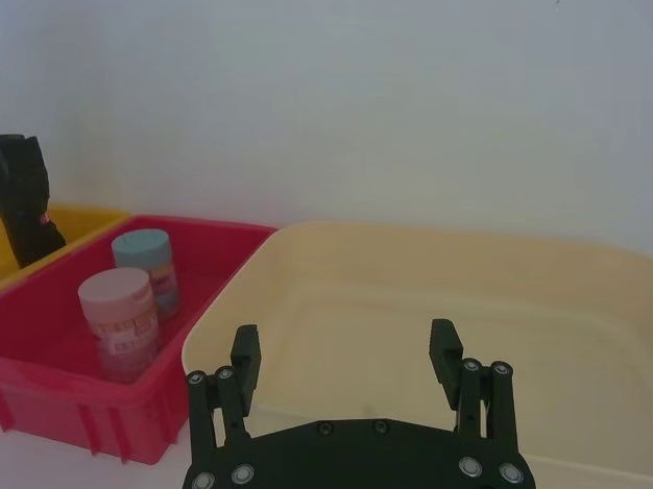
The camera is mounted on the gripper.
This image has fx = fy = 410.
the spot at pixel (178,220) vs the spot at pixel (441,407) nearer camera ... the spot at pixel (441,407)
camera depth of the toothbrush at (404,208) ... not in view
range to the cream tub at (410,287) ... 0.43 meters
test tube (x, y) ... not found
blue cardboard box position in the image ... not in view
